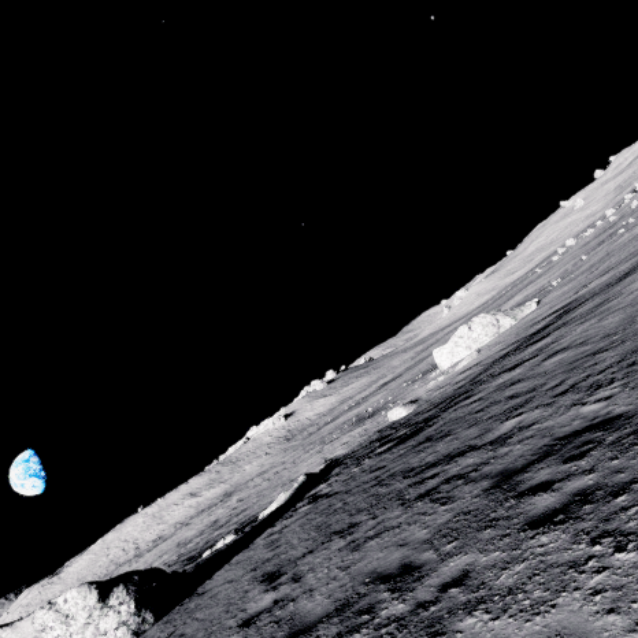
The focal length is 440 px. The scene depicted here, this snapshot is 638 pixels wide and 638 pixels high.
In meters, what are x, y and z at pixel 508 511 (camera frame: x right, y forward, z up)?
(2.67, 5.70, -2.71)

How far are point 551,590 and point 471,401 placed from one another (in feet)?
42.3

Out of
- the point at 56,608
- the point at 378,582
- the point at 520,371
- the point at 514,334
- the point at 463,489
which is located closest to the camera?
the point at 378,582

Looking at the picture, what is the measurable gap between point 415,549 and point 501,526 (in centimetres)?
153

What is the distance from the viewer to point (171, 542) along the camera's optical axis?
49.6m

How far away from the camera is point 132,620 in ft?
39.6

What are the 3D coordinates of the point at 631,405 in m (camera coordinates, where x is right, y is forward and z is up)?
(5.21, 6.77, -1.47)

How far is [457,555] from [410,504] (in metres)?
3.47

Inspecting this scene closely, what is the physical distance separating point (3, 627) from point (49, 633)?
1.10 metres

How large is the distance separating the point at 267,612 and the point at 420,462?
19.5 feet

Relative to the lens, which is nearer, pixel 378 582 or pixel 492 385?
pixel 378 582

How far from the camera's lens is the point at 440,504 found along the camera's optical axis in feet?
25.0

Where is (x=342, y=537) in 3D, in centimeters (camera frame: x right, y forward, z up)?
(56, 927, -489)

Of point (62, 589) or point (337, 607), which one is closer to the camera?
point (337, 607)

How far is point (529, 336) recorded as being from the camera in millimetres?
23184

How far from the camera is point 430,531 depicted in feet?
21.8

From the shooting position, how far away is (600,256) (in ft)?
121

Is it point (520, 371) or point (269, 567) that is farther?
point (520, 371)

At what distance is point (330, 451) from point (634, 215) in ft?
145

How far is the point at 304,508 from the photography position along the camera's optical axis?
16.3 m

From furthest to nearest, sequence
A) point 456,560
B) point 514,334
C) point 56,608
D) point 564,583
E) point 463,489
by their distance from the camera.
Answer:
point 514,334
point 56,608
point 463,489
point 456,560
point 564,583

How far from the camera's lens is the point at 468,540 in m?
5.56

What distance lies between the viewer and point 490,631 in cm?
360
